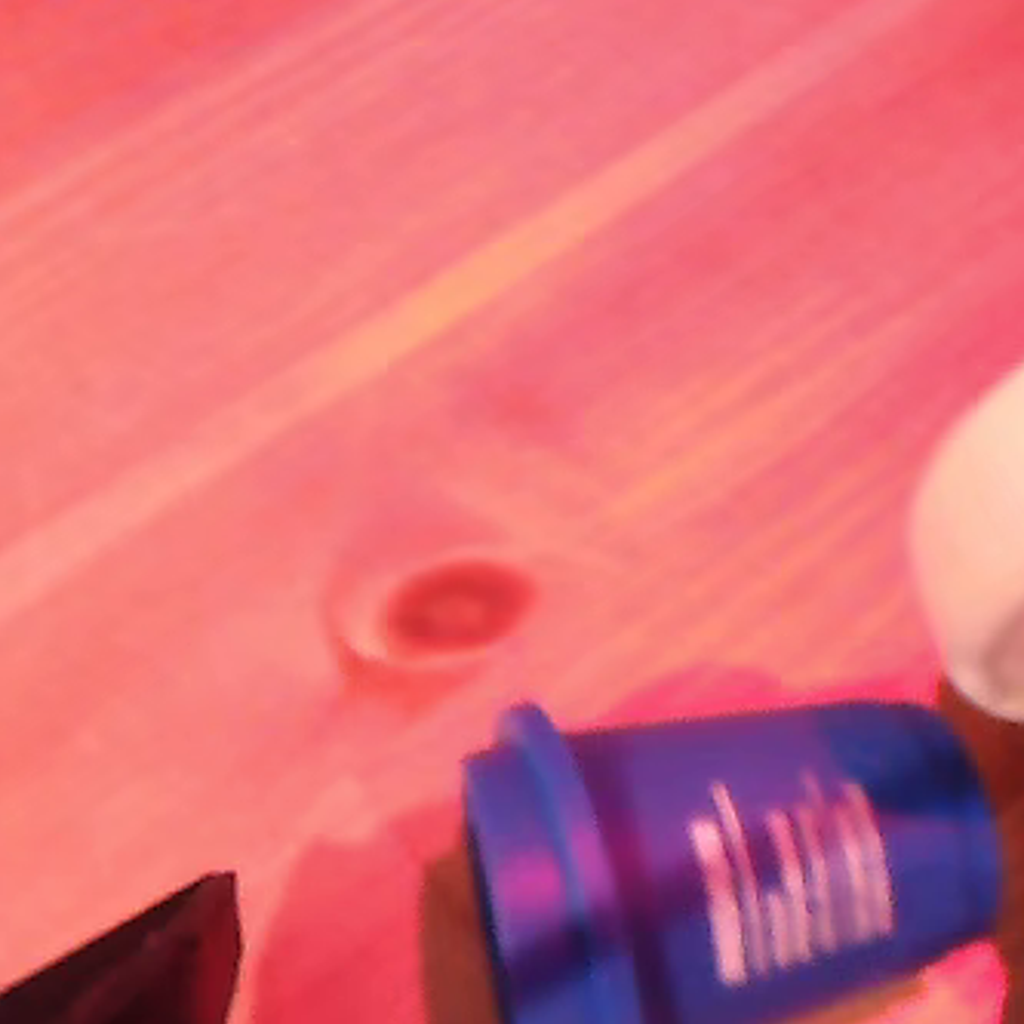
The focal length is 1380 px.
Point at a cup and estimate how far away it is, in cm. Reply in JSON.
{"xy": [696, 881], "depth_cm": 11.2}
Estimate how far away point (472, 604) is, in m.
0.15
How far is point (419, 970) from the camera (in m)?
0.14
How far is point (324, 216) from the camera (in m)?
0.18
